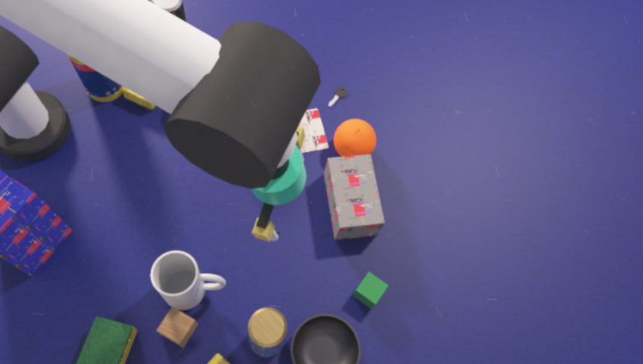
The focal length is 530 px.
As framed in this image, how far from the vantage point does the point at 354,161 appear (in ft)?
2.991

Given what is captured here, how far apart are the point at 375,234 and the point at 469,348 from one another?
23.9 cm

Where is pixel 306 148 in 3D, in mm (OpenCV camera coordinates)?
(-28, -61, 983)

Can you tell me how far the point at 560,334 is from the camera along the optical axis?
0.893 m

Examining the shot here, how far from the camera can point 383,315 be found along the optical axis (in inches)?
34.42

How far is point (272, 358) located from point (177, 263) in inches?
8.23

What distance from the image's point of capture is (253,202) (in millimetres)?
931

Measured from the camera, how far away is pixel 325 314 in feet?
2.733

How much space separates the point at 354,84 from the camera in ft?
3.453

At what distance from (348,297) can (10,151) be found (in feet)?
2.015

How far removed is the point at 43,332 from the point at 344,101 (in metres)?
0.649

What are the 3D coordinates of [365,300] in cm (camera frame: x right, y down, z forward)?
(7.1, 19.0, 85.8)

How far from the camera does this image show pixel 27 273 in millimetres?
821

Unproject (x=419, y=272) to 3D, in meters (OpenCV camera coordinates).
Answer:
(0.167, 0.154, 0.911)

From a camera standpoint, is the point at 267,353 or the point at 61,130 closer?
the point at 267,353

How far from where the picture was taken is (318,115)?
1.014 meters

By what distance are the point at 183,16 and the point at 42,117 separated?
296 mm

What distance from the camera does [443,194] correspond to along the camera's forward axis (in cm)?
97.6

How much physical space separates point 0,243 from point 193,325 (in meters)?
0.292
